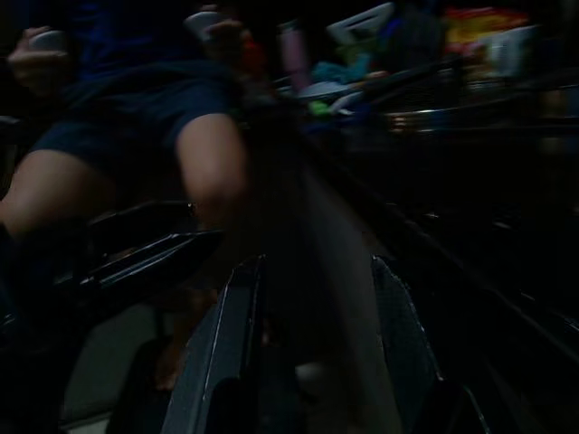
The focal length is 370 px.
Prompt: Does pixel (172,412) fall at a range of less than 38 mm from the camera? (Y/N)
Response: N

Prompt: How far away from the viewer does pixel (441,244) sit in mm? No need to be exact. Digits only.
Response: 200

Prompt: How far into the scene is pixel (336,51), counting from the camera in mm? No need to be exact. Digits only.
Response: 1086

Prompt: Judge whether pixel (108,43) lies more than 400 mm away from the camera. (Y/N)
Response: Y

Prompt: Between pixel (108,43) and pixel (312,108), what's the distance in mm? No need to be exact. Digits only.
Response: 449

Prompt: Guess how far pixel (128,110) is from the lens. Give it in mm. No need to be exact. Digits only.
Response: 741

